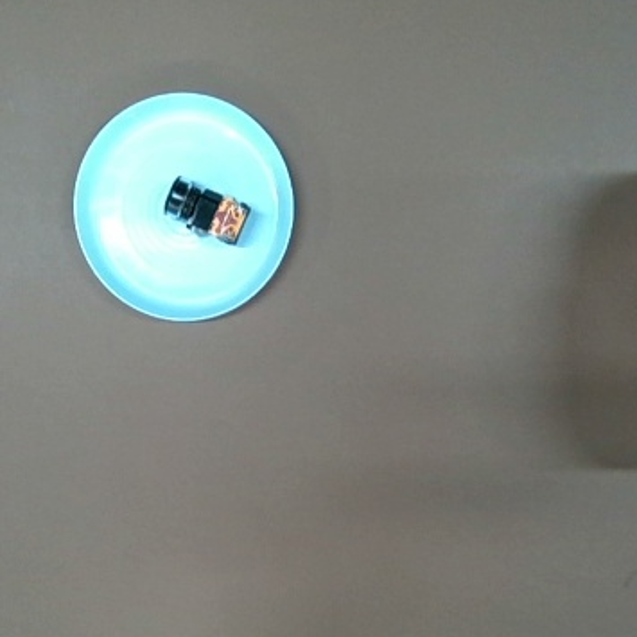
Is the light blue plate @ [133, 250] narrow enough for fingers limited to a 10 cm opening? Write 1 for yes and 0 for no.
0
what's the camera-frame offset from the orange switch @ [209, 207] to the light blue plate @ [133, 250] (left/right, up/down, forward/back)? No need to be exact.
left 7 cm / down 3 cm / forward 3 cm
